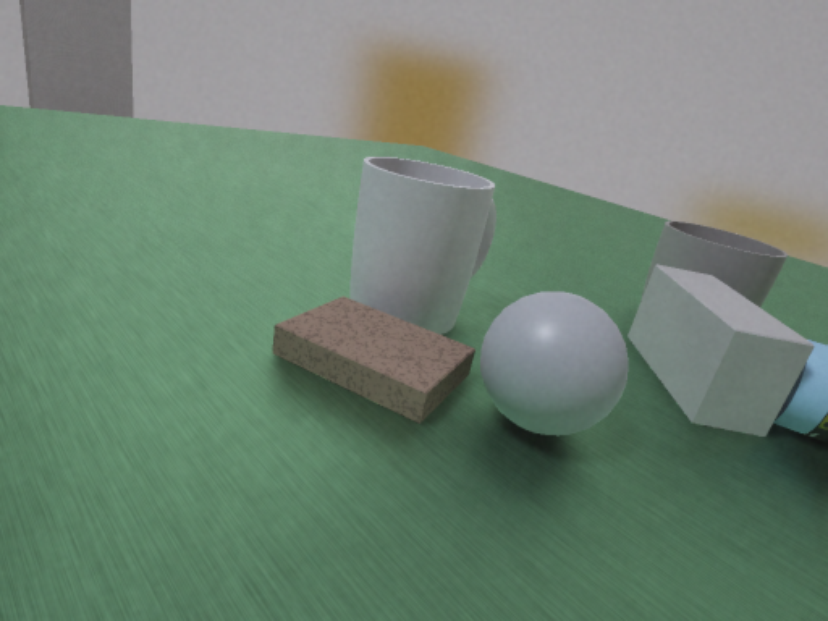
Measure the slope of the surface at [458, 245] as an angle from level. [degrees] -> Approximately 88°.
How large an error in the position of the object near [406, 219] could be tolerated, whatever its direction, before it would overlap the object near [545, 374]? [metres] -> Approximately 0.051 m.
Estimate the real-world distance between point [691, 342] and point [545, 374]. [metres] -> Approximately 0.127 m.
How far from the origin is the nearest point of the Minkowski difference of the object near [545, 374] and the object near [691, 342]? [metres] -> Approximately 0.059 m.
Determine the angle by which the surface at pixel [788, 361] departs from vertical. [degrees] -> Approximately 0°.
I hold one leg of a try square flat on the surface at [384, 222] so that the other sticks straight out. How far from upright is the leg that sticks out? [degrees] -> Approximately 89°.
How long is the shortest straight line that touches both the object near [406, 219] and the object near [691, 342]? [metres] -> Approximately 0.105 m.
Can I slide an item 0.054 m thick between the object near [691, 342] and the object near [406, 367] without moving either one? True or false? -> True.
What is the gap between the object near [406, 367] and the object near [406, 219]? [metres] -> Approximately 0.008 m.
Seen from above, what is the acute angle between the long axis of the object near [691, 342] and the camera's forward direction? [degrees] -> Approximately 1°.
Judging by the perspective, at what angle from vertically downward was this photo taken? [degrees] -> Approximately 67°.
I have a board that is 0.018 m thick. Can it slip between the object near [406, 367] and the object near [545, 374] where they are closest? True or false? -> False.
